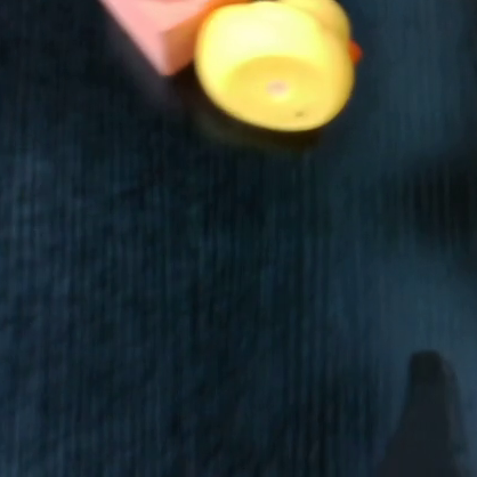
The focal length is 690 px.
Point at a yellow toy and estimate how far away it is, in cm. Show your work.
Location: (277, 66)
Edge pixels: (261, 0), (289, 131)
Apparent span = √((289 - 261)² + (131 - 0)²) = 134 px
True span ≈ 4.6 cm
Distance from the camera = focal length · true span / apparent span = 690 · 4.6 / 134 = 23.7 cm
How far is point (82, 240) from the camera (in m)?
0.222
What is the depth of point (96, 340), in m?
0.217
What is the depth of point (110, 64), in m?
0.235
